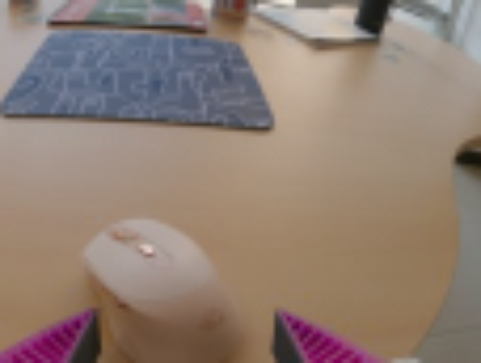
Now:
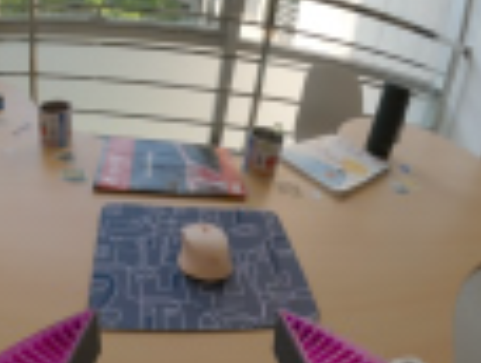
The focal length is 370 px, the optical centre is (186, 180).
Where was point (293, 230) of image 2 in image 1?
[255, 58]
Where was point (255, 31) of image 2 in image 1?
out of view
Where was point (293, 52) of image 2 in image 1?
out of view
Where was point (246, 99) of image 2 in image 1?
hidden
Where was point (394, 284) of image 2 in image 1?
[375, 118]
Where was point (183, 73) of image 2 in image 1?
out of view
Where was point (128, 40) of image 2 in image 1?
out of view
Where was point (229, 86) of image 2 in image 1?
out of view
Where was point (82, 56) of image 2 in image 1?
out of view
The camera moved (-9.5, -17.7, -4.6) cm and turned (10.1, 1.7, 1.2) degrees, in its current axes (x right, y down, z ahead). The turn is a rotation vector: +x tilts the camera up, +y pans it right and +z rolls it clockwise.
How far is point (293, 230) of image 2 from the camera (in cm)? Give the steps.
Match in image 1: (255, 58)
Lens distortion: too large to triangulate
Estimated depth ≈ 61.5 cm
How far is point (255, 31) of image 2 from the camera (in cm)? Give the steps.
Match in image 1: out of view, so can't triangulate
Estimated depth ≈ 193.7 cm
